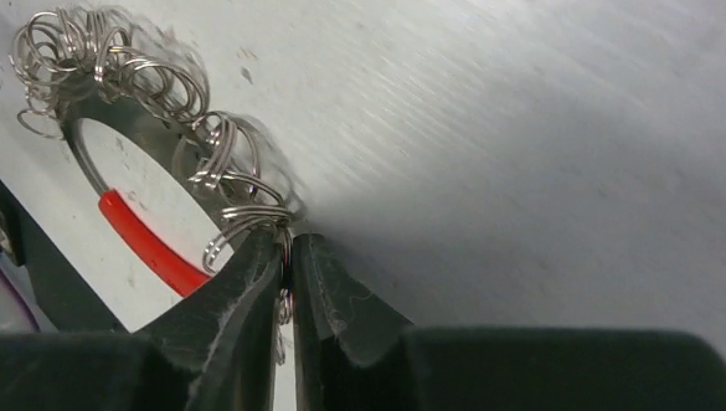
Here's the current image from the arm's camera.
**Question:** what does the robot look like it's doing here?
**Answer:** It seems to be gripping some of the metal wire rings, maybe to pick up or move the item.

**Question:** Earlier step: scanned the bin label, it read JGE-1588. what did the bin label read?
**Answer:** JGE-1588

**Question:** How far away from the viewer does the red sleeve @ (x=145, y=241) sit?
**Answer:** 0.211 m.

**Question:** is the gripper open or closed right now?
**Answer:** Closed, or very nearly

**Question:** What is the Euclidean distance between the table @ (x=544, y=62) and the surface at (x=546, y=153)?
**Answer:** 0.016 m.

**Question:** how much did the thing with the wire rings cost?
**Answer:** Can't tell the price from a photo.

